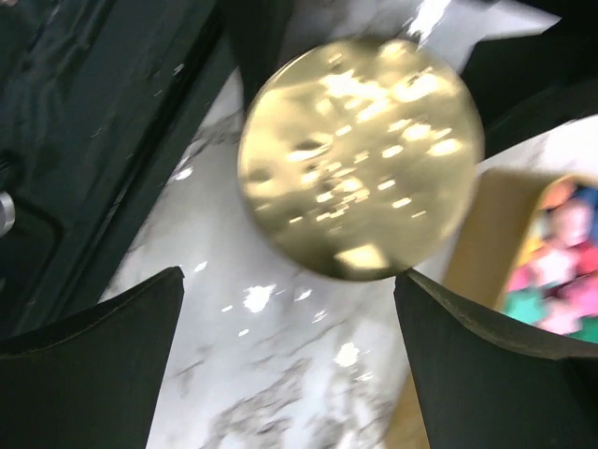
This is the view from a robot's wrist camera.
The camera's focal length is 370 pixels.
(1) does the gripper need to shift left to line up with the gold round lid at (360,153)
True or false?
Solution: false
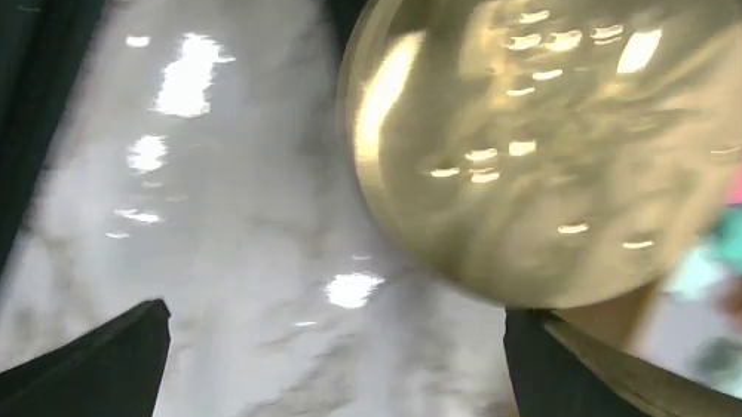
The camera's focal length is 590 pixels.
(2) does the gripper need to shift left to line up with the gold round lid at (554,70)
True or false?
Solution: false
